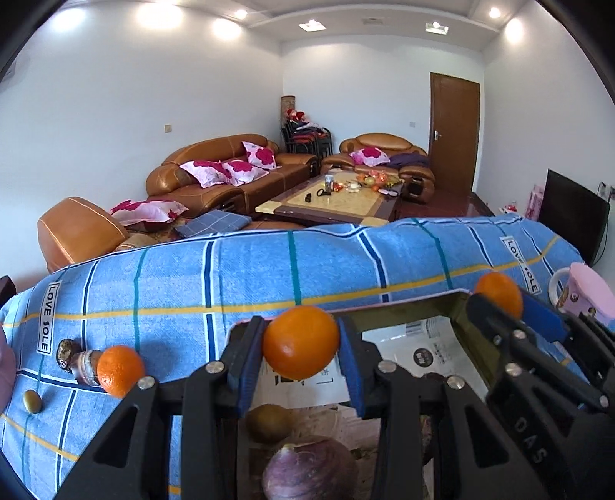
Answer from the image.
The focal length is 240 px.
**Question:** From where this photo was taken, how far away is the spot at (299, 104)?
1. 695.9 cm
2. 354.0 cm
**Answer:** 2.

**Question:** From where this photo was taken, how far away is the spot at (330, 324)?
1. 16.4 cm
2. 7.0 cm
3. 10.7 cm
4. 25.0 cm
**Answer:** 3.

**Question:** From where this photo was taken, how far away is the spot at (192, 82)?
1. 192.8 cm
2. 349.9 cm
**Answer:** 1.

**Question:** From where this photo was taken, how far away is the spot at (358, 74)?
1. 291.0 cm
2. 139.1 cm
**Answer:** 1.

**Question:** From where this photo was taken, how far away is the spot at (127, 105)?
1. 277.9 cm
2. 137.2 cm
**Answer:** 2.

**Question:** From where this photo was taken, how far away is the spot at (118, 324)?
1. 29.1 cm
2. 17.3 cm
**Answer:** 2.

